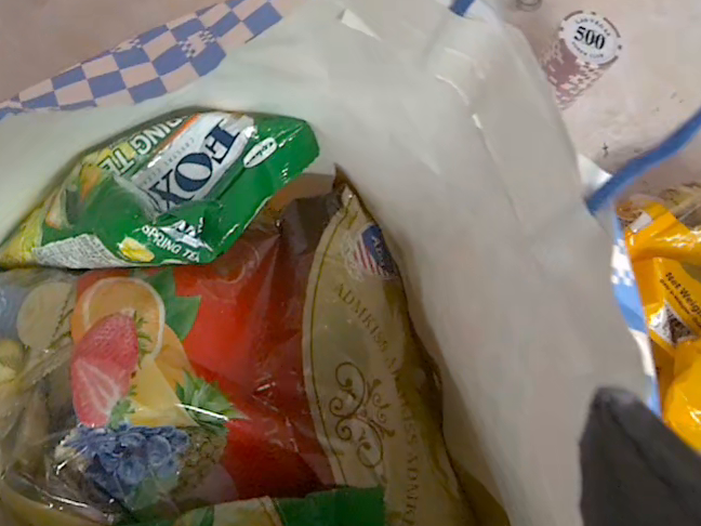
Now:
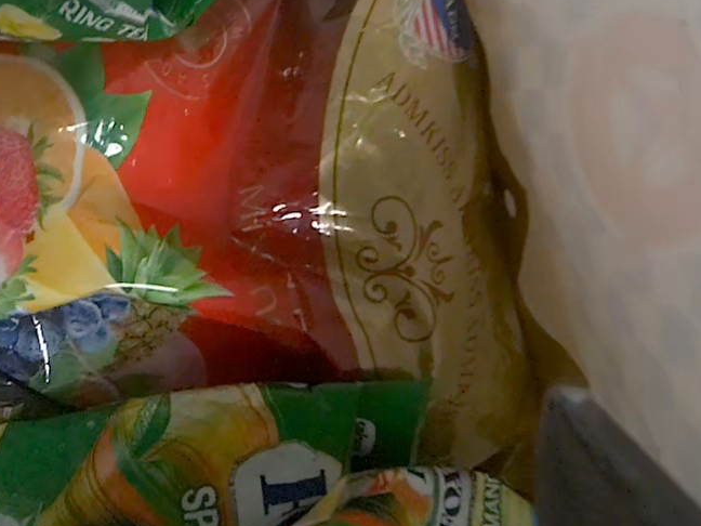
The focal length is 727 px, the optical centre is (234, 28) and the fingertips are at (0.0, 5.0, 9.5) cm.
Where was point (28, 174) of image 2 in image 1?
[133, 338]
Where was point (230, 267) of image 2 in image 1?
[249, 406]
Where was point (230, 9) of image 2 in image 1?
[247, 251]
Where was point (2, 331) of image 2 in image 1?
[110, 461]
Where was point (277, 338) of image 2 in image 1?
[281, 461]
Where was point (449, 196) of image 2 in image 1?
[385, 363]
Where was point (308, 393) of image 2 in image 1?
[303, 500]
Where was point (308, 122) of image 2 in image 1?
[295, 317]
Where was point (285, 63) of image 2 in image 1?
[280, 284]
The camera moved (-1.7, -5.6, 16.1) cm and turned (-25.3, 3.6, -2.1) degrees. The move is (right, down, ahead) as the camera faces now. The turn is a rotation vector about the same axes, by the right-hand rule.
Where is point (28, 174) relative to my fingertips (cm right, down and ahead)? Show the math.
Same point in image 1: (133, 338)
Lens distortion: small, but non-square pixels can throw off triangulation
Estimated depth ≈ 18.0 cm
Right of the camera ≈ -5.1 cm
Down from the camera ≈ 3.4 cm
From the fingertips = (right, down, depth) - fingertips = (-5.1, 3.4, 18.0) - (0.0, 5.0, 9.5) = (-5.1, -1.6, 8.5) cm
Between the fingers? no
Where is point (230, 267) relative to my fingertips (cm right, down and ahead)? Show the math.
Same point in image 1: (249, 406)
Lens distortion: small, but non-square pixels can throw off triangulation
Estimated depth ≈ 19.8 cm
Right of the camera ≈ -0.1 cm
Down from the camera ≈ 6.1 cm
From the fingertips = (right, down, depth) - fingertips = (-0.1, 6.1, 19.8) - (0.0, 5.0, 9.5) = (-0.1, 1.1, 10.3) cm
Between the fingers? no
